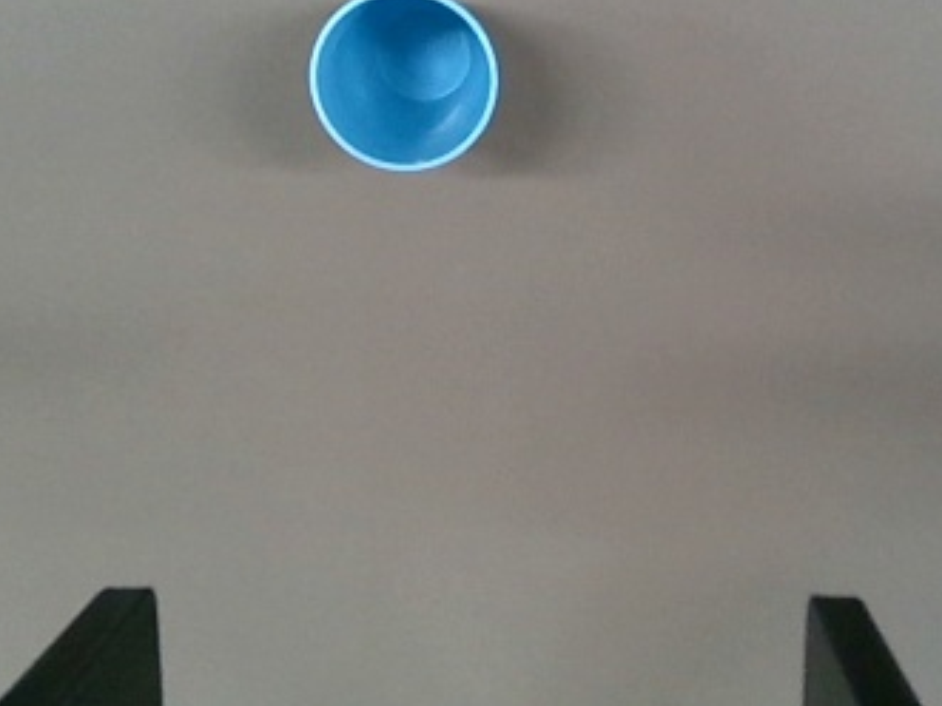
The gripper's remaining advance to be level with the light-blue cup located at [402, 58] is forty-two centimetres.
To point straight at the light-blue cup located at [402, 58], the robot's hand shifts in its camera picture up.
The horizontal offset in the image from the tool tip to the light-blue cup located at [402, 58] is seven centimetres left.
